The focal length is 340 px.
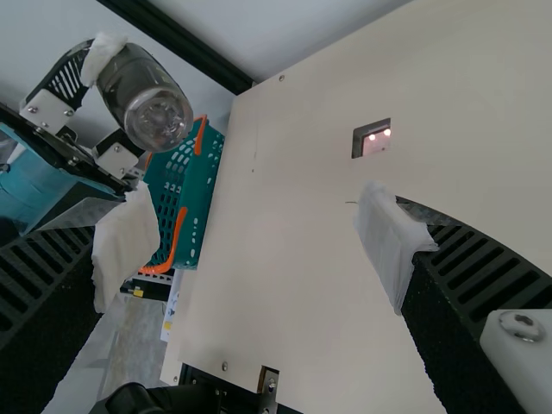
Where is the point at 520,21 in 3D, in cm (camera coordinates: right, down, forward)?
(27.9, -21.1, 38.4)

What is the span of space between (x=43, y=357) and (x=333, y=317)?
1.351 feet

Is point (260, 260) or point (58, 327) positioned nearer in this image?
point (58, 327)

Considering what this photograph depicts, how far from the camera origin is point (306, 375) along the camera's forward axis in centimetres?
44.6

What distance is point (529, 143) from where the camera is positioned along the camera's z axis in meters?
0.341

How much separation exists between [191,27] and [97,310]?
0.741 meters

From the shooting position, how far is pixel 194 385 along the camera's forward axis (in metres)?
0.571

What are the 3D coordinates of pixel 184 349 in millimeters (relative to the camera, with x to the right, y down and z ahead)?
(-181, 281, 660)

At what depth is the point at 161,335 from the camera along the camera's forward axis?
126.1 cm

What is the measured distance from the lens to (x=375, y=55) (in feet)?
1.731

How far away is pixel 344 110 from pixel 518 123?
24.6 centimetres

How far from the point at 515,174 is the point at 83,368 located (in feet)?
9.603

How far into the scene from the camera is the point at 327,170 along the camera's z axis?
529 mm

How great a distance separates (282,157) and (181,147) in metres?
0.442

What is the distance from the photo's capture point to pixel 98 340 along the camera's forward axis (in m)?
2.545

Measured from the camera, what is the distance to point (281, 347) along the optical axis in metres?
0.490

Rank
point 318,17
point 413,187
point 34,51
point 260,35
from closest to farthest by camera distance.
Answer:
point 413,187, point 318,17, point 260,35, point 34,51

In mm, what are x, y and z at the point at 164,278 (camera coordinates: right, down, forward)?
(-439, 280, 1320)

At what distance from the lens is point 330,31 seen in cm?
64.6

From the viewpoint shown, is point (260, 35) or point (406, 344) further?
point (260, 35)

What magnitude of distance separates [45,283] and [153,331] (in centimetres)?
239.8

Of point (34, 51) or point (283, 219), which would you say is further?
point (34, 51)

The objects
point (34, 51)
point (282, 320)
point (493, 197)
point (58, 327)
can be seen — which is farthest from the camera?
point (34, 51)
